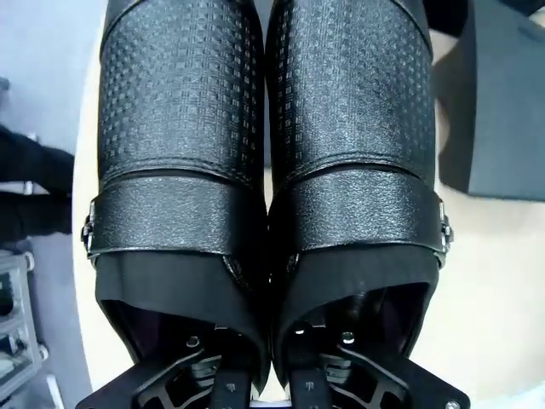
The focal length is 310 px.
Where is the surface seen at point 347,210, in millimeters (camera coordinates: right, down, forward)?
(23, 1, 92)

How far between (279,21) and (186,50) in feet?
0.126

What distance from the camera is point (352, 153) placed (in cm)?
9.6

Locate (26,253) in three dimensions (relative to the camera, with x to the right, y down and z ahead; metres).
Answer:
(-1.194, 0.216, 1.155)

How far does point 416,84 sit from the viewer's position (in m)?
0.103

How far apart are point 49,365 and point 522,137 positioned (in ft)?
6.594

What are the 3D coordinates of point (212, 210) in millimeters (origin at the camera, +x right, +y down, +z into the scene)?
(-18, 1, 92)

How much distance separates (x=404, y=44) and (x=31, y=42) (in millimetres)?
1895

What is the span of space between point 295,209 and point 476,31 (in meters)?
0.342

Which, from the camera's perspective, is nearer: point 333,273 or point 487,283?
point 333,273

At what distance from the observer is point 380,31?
0.315 feet

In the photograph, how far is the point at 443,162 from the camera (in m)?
0.361

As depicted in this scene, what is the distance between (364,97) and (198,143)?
0.058 metres

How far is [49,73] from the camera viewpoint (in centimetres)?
113.1

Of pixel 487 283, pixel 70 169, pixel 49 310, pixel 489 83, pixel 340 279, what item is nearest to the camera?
pixel 340 279

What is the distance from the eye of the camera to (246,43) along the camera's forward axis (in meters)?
0.105

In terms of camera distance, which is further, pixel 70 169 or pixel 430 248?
pixel 70 169

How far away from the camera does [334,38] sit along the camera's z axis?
97 mm

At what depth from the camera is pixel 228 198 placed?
96 millimetres

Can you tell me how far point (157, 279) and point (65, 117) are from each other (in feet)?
4.797

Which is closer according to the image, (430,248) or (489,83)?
(430,248)

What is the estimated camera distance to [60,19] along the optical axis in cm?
112.1

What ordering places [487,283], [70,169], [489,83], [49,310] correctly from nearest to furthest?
[489,83] < [487,283] < [70,169] < [49,310]
